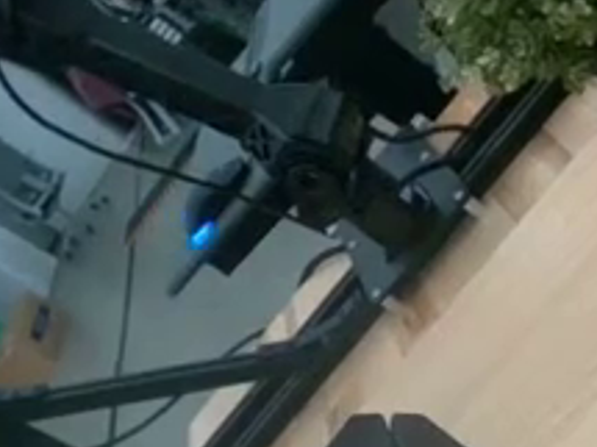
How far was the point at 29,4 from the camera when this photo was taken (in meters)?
0.67

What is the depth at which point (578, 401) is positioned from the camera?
30.7cm

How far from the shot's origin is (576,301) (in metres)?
0.34

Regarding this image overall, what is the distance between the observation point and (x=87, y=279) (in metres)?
5.29

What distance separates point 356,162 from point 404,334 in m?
0.15

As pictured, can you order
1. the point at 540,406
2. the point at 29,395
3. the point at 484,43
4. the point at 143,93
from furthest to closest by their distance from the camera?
the point at 29,395
the point at 143,93
the point at 484,43
the point at 540,406

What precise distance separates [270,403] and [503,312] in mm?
494

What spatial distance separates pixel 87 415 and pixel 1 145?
4.69 metres

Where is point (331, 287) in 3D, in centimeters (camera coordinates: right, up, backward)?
(3.3, -6.4, -88.6)

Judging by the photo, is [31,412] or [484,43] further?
[31,412]

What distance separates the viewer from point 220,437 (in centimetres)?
89.3

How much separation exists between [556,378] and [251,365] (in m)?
0.52

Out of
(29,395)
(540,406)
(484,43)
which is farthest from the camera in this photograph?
(29,395)

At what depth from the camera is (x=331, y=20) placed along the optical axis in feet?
3.26

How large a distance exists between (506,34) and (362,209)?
254mm

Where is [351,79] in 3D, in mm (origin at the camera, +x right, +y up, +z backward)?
(60, 161, -1036)

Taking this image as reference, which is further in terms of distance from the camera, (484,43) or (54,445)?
(54,445)

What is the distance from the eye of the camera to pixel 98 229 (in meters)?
5.35

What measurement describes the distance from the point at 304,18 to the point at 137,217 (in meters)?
4.57

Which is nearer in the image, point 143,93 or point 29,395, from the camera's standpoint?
point 143,93

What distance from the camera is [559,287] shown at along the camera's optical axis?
1.157ft

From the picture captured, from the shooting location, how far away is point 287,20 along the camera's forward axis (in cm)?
107.0

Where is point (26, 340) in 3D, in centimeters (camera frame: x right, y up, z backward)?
(-154.9, -67.1, -515.4)
